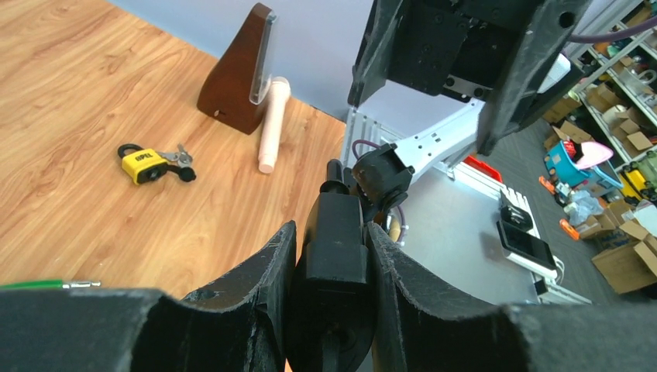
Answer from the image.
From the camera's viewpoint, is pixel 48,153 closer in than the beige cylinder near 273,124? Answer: yes
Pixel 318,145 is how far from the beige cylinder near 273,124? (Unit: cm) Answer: The distance is about 11.1 cm.
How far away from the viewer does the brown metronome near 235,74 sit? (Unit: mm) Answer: 533 mm or so.
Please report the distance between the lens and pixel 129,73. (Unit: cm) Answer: Somewhere near 56.1 cm.
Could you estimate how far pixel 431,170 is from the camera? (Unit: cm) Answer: Pixel 431,170 sits about 82.0 cm away.
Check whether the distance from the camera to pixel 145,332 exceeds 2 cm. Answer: yes
